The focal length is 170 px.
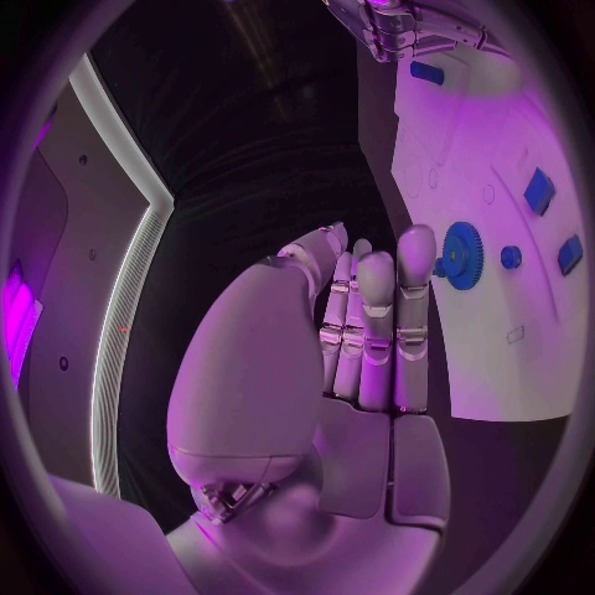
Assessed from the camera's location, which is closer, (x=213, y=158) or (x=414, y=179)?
(x=414, y=179)

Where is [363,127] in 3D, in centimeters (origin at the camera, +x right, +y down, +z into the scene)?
(20.8, -44.7, 41.7)

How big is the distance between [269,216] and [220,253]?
33.3 cm

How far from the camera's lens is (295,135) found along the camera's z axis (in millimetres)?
925

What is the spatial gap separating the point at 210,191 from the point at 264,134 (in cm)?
56.3

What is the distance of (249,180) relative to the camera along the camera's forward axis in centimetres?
104.4

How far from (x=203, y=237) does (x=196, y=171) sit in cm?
63.2

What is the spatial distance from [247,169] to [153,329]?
1.116 meters

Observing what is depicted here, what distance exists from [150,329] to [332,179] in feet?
4.575

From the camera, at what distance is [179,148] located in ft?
3.205

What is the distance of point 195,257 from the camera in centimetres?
94.2

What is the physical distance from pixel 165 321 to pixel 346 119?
1.507 metres

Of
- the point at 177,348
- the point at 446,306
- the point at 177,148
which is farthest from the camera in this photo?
the point at 177,148

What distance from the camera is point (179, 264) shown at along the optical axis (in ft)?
3.159

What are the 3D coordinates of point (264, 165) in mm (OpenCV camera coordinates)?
(-248, -746, 1027)

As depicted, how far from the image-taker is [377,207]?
2.367ft

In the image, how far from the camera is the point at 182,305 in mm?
850

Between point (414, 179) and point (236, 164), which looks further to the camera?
point (236, 164)

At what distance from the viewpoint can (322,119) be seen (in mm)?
829

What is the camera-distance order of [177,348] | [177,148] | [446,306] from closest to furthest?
1. [446,306]
2. [177,348]
3. [177,148]

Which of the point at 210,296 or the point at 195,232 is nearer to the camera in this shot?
the point at 210,296

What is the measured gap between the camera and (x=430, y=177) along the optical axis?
17.1 centimetres

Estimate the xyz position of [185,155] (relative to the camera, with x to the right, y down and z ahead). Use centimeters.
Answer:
(-96.7, -96.5, 102.9)
